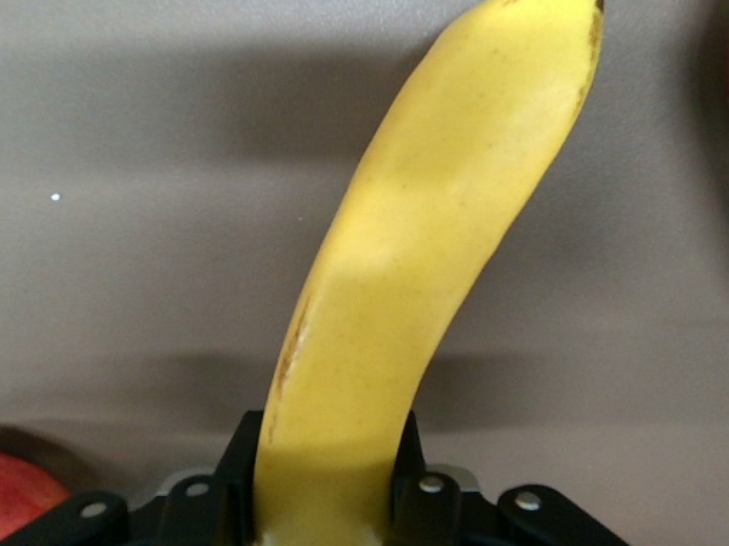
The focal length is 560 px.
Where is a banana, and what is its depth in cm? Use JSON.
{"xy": [479, 120], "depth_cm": 10.5}
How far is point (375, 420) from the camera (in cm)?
12.3
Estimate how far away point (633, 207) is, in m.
0.151
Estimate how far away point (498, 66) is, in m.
0.103
